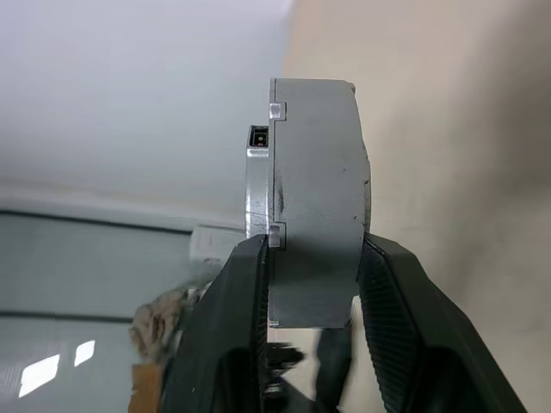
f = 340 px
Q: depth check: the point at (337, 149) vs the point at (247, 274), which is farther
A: The point at (337, 149)
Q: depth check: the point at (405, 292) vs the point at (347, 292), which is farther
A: The point at (347, 292)
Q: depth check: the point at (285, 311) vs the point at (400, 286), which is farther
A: The point at (285, 311)
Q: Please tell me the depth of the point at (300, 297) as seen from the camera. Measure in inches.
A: 3.9 inches
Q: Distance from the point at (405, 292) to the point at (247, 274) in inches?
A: 1.3 inches
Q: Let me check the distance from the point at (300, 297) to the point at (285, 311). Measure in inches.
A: 0.3 inches
